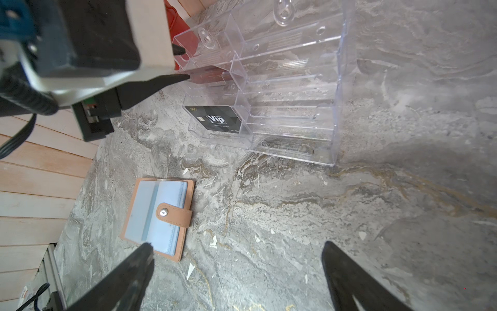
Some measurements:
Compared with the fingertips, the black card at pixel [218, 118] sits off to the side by 2.8 centimetres to the left.
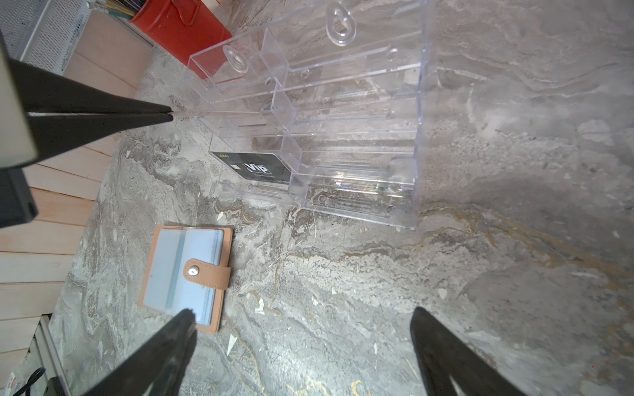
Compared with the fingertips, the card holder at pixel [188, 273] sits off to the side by 11.9 centimetres to the left.
